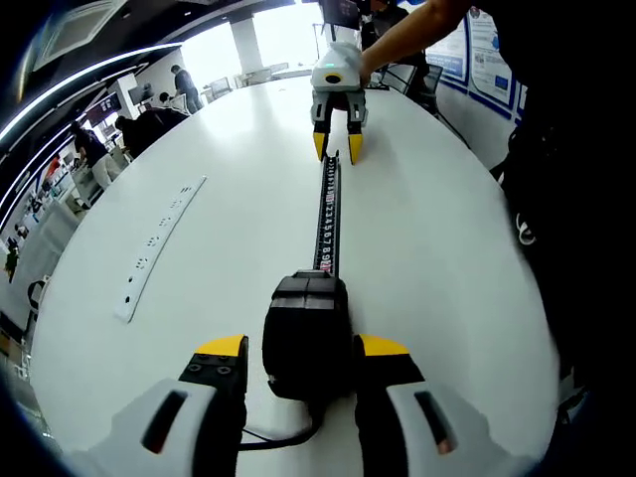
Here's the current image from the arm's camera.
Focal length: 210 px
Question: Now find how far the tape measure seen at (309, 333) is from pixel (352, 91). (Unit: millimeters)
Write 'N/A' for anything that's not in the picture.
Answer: They're about 366 mm apart.

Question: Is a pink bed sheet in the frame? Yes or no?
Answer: no

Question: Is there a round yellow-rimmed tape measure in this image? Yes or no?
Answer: no

